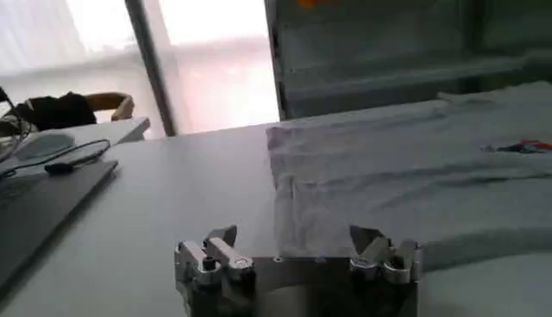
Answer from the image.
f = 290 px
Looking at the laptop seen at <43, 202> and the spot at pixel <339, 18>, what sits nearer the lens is the laptop seen at <43, 202>.
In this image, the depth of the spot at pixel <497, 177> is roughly 11 inches.
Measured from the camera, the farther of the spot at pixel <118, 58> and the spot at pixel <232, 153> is the spot at pixel <118, 58>.
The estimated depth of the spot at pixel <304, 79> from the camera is 48 inches.
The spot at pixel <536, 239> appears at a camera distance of 8 inches.
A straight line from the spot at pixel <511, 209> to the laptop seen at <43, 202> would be 19 inches long.
